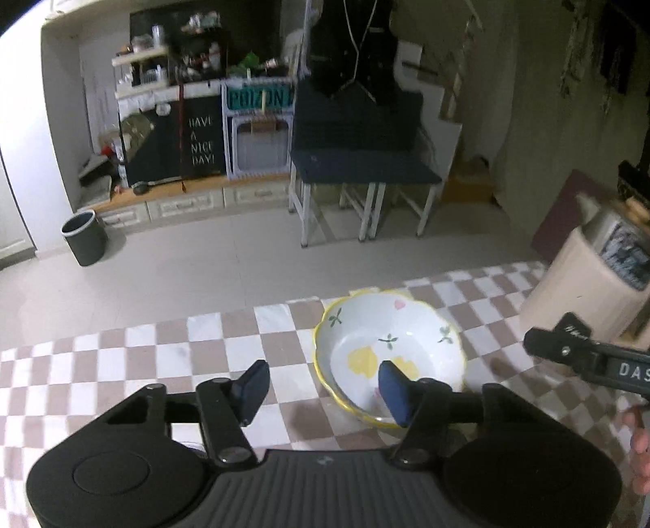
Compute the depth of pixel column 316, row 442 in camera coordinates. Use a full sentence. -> The distance between the lens and pixel column 316, row 442 is 0.24 meters.
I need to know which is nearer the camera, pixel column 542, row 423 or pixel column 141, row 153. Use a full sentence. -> Out of pixel column 542, row 423 and pixel column 141, row 153, closest to the camera is pixel column 542, row 423.
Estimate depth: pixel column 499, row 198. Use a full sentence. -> The z-distance from the camera to pixel column 499, row 198 is 2.37 meters.
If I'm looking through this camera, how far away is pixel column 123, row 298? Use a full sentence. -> The distance from the camera to pixel column 123, row 298 is 1.30 meters.
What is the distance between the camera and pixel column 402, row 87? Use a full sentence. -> The camera sees pixel column 402, row 87 at a depth of 1.45 meters.
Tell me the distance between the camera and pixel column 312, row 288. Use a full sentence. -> The distance from the camera to pixel column 312, row 288 is 1.46 meters.
